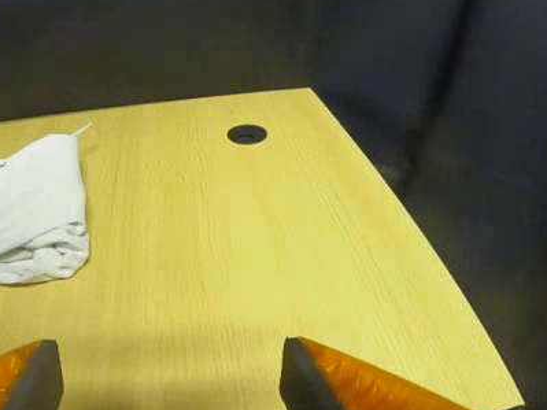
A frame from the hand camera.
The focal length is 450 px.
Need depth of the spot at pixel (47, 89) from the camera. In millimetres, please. It's 587 millimetres away.
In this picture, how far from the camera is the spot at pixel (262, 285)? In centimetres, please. It's 40.3 centimetres away.
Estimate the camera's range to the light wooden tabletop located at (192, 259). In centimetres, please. 42.5 centimetres.
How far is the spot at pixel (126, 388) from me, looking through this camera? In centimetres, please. Around 30.4 centimetres.
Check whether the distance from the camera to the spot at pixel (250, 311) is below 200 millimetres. no
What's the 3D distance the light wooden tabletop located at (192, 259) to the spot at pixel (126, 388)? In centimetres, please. Somewhere around 16.2 centimetres.
